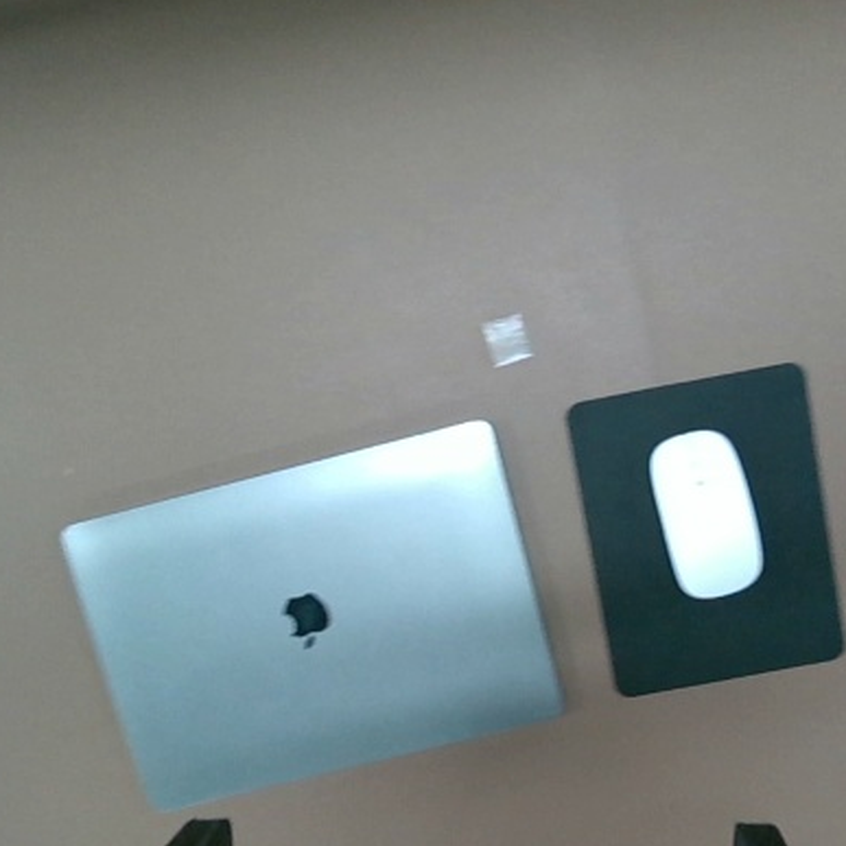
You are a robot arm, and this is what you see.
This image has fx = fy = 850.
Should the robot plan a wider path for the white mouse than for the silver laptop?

no

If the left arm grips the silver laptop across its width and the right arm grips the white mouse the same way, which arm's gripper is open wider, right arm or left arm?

left arm

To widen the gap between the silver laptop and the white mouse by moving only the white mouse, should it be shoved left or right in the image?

right

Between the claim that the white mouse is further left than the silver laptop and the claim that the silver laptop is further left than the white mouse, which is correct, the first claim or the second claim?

the second claim

